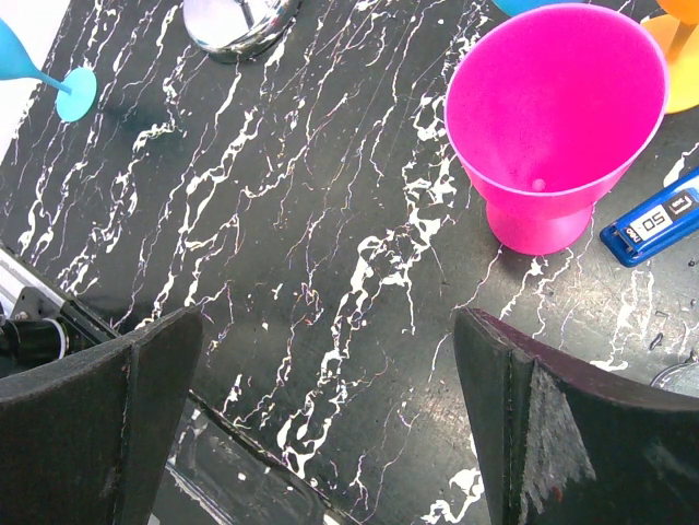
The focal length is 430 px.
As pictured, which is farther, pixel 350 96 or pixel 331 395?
pixel 350 96

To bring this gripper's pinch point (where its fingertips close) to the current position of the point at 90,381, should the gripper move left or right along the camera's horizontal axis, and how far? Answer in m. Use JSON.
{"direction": "left", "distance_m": 0.042}

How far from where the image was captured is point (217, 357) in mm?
418

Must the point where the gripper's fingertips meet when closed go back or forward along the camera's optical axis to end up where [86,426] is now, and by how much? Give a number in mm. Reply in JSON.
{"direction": "back", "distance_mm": 69}

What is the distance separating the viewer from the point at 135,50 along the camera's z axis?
528 millimetres

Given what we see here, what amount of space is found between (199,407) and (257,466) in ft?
0.276

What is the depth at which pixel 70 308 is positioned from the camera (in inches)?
19.92

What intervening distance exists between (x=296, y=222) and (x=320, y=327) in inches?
3.98

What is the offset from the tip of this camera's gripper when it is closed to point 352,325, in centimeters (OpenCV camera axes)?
(1.0, 3.4, 22.0)

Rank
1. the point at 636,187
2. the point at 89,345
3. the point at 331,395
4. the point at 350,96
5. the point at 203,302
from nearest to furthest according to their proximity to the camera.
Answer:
1. the point at 636,187
2. the point at 331,395
3. the point at 350,96
4. the point at 203,302
5. the point at 89,345

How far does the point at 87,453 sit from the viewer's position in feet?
0.265

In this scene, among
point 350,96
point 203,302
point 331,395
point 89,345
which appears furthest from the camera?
point 89,345

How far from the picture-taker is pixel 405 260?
0.359 meters

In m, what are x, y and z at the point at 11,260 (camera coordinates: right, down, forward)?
(-0.454, -0.008, 0.569)

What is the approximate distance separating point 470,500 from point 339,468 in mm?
107

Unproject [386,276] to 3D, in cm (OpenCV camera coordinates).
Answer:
(3.0, 0.8, 36.4)

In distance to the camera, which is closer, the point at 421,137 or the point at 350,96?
the point at 421,137

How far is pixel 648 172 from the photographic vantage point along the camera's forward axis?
11.81 inches

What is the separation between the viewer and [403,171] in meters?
0.371

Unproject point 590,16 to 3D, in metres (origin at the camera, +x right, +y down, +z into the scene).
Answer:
(0.098, -0.102, 0.174)

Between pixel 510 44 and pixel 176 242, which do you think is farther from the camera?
pixel 176 242

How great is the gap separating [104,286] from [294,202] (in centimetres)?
26.0

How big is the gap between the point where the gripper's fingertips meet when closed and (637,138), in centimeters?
15.5

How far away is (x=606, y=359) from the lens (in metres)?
0.295

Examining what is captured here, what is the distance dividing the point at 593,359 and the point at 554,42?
0.694 ft

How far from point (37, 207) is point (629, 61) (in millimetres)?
655

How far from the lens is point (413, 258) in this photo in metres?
0.357
